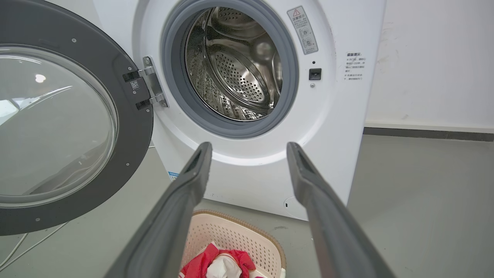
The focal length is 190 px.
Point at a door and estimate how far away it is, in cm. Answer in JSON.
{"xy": [131, 127], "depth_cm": 48.4}
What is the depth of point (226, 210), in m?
0.710
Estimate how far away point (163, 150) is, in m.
0.653
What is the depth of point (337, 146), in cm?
42.3
